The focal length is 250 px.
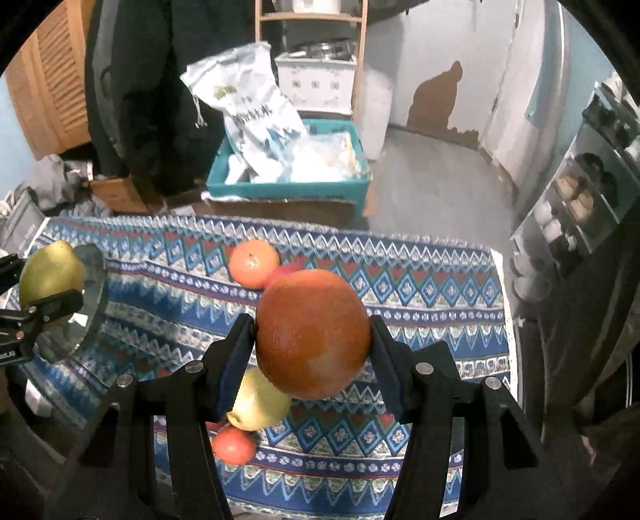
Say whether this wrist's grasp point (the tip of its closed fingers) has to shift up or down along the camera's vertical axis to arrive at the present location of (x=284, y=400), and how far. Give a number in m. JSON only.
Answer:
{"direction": "down", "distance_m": 0.106}

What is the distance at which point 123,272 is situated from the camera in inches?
13.48

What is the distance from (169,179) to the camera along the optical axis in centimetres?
78.7

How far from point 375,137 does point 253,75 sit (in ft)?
2.331

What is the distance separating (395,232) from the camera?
34.56 inches

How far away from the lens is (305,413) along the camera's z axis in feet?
0.815

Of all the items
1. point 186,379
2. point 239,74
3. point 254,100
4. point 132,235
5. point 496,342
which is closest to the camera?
point 186,379

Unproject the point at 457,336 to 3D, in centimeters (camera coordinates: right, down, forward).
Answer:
(20.6, 10.7, 28.7)

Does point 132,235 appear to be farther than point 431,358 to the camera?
Yes

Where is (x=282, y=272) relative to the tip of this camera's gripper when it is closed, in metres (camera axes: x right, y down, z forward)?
(-0.033, -0.021, 0.156)

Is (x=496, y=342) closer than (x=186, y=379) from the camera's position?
No

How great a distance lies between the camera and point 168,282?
0.325 meters

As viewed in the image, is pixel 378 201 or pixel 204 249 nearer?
pixel 204 249

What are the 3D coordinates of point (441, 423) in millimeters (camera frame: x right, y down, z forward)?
(35, 43, 48)

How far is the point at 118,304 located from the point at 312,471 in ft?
1.186

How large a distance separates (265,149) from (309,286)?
0.505 metres

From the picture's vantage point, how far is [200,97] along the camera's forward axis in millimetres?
402

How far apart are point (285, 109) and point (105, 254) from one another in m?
0.537

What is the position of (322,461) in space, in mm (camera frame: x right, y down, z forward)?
(14, 225, 207)

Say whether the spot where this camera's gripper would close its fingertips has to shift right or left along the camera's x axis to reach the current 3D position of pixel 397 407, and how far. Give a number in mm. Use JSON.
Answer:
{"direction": "right", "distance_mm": 26}

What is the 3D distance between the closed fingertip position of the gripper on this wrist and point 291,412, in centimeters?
18.9

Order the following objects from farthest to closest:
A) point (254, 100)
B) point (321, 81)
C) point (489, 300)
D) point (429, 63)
point (429, 63) → point (321, 81) → point (254, 100) → point (489, 300)

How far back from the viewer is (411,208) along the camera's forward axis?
3.138 feet

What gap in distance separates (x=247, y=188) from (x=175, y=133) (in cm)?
33.1

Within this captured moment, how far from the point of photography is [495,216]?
95.8cm

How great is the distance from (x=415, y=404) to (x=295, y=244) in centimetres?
30.9

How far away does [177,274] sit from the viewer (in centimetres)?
33.5
